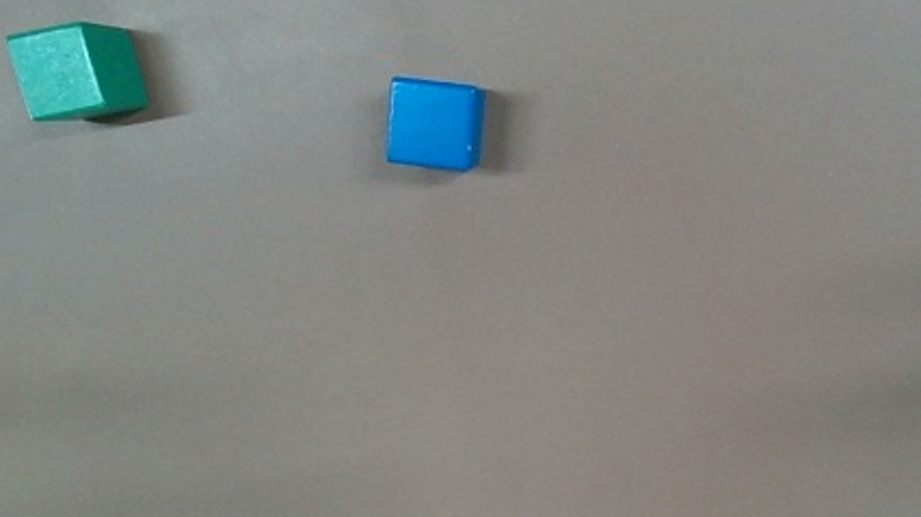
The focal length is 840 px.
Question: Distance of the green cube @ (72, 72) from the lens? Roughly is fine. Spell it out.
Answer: Forty-nine centimetres.

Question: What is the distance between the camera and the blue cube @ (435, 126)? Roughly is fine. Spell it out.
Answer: Forty-nine centimetres.

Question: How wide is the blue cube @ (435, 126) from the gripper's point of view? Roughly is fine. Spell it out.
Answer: Six centimetres.

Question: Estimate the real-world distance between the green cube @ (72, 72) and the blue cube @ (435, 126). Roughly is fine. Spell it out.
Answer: Twenty-two centimetres.

